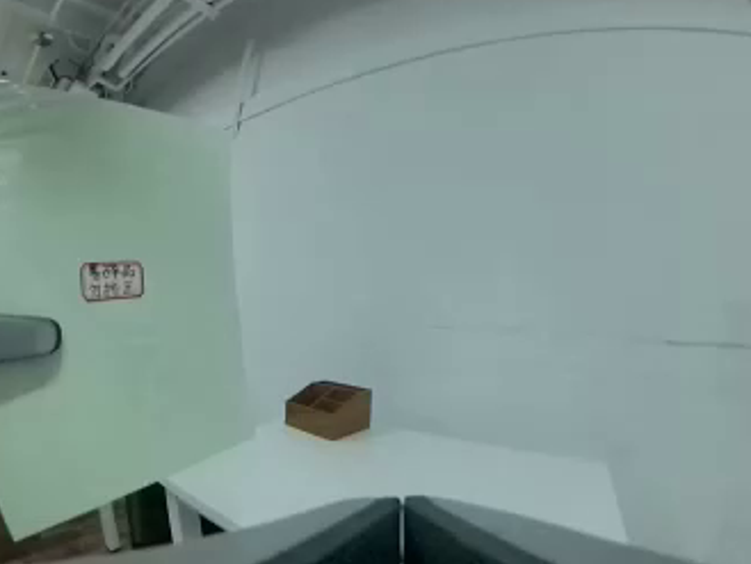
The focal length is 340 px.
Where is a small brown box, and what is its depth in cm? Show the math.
Position in the image: (327, 412)
Endpoints: (286, 411), (370, 411)
Span in pixels = 370 − 286 = 84 px
Real span ≈ 24.0 cm
Distance = focal length × real span / span in pixels = 340 × 24.0 / 84 = 97.1 cm
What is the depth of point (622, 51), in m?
0.852
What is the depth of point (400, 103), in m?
1.223
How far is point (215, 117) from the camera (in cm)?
181.3
